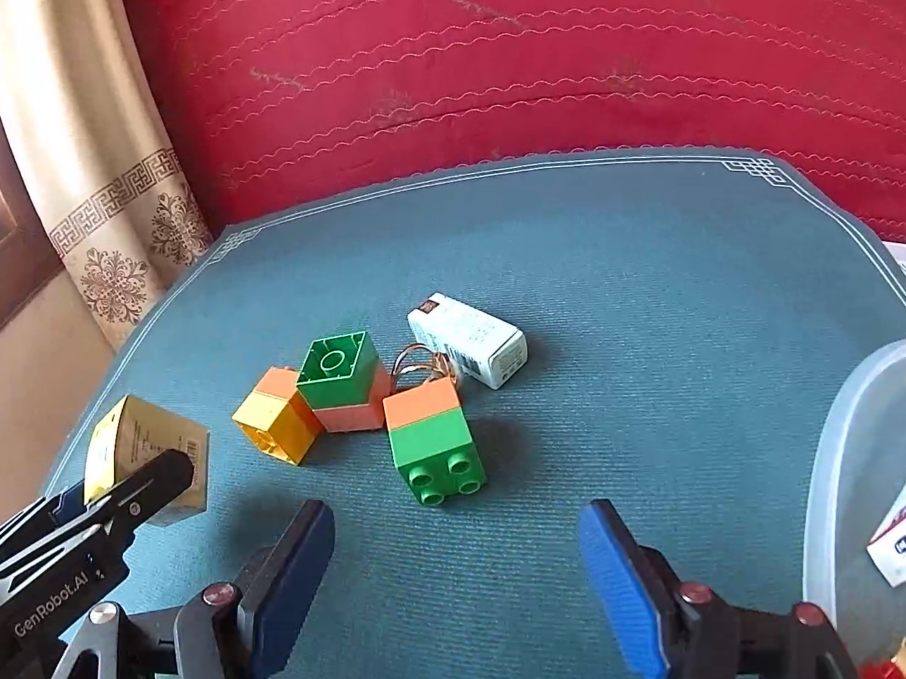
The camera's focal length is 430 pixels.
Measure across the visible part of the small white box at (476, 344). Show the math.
Real span ≈ 6.8 cm
Opposite edges: (409, 312), (522, 366)
Span in pixels = sqrt((522 - 409)^2 + (366 - 312)^2) = 125 px
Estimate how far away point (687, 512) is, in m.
0.15
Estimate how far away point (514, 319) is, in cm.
24.8
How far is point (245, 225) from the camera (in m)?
0.55
